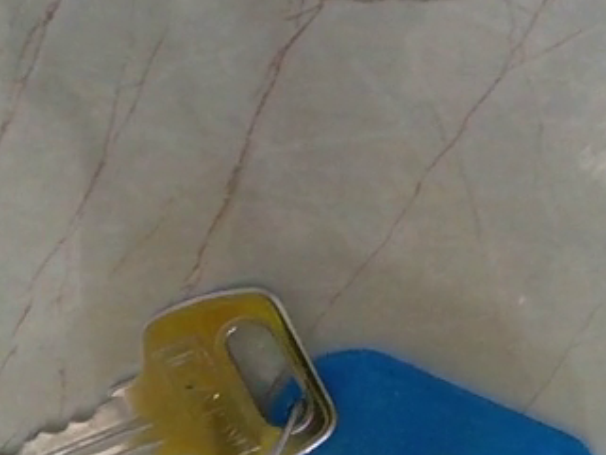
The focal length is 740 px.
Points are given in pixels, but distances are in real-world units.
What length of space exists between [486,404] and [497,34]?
4.8 centimetres

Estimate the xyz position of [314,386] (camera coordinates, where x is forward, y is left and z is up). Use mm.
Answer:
(96, -2, -20)

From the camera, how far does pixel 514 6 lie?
8.0 centimetres

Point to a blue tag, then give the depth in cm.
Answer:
(446, 444), 9.9 cm

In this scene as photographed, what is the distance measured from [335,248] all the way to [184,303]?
0.78 inches

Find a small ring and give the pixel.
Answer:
(299, 410)

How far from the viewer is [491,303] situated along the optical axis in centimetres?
9.4

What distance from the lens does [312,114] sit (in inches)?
3.31

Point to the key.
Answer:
(144, 408)

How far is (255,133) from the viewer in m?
0.085

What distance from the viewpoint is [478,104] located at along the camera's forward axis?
0.277ft

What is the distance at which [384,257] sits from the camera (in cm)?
9.1

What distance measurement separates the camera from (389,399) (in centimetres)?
9.7

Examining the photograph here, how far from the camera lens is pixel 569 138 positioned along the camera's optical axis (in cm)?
8.6

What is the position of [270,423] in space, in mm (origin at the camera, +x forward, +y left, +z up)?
(98, 4, -26)
